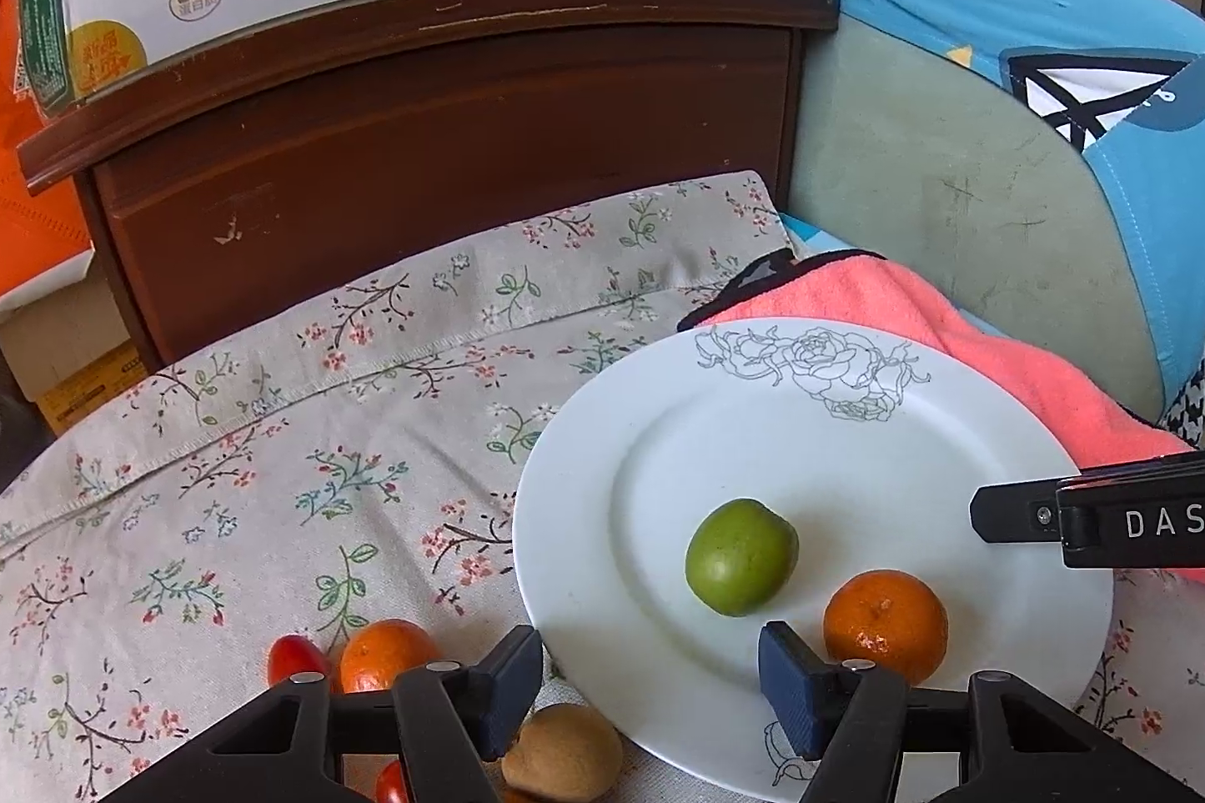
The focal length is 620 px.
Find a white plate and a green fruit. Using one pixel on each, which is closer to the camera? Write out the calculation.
White plate: at (868, 437), depth ≈ 22.9 cm
Green fruit: at (743, 550), depth ≈ 16.3 cm
Depths: 16.3 < 22.9
Closer: green fruit
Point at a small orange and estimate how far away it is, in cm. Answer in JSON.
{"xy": [886, 618], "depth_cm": 14.4}
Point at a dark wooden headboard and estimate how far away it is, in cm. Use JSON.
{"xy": [293, 158], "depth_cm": 23.4}
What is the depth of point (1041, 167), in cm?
26.4
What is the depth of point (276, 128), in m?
0.218
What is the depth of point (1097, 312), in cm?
27.4
